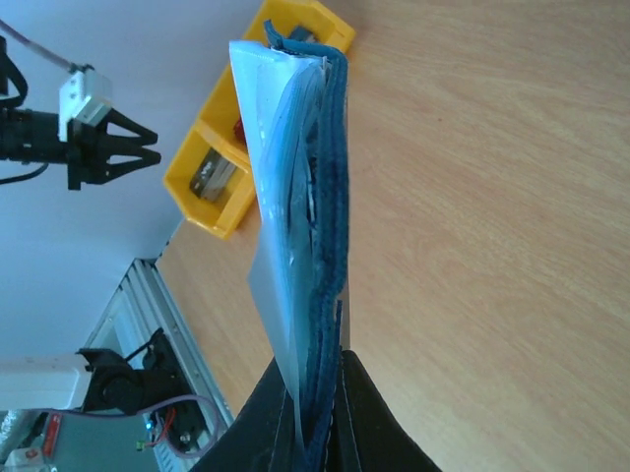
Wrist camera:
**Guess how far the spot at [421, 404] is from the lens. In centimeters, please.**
Roughly 37.7 centimeters from the viewpoint.

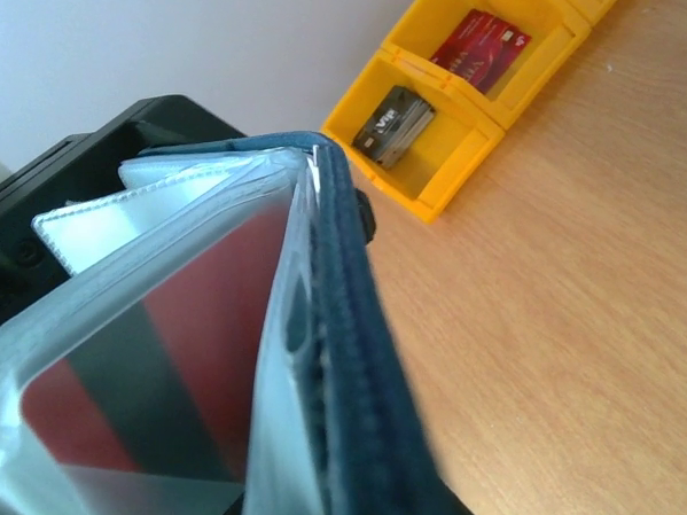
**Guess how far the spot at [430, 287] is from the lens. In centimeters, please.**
Roughly 47.7 centimeters from the viewpoint.

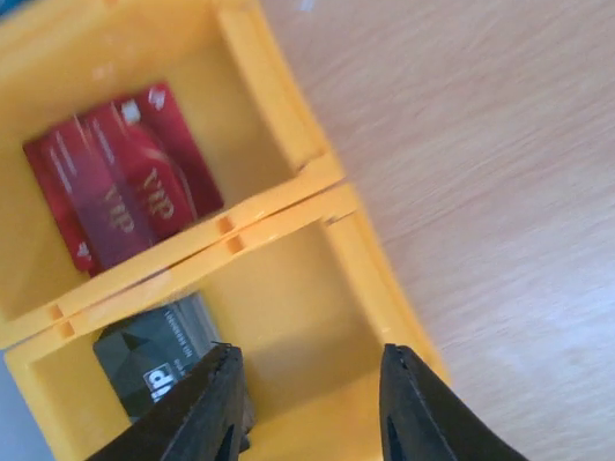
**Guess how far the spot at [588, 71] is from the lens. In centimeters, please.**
Roughly 24.8 centimeters from the viewpoint.

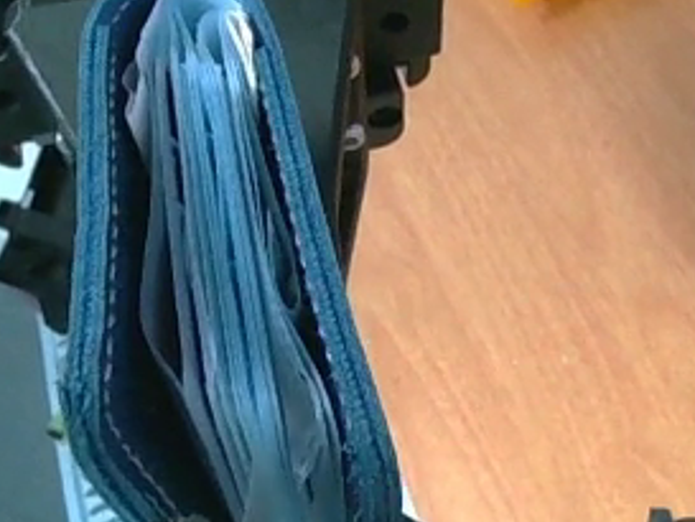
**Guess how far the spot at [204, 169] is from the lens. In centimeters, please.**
Roughly 11.0 centimeters from the viewpoint.

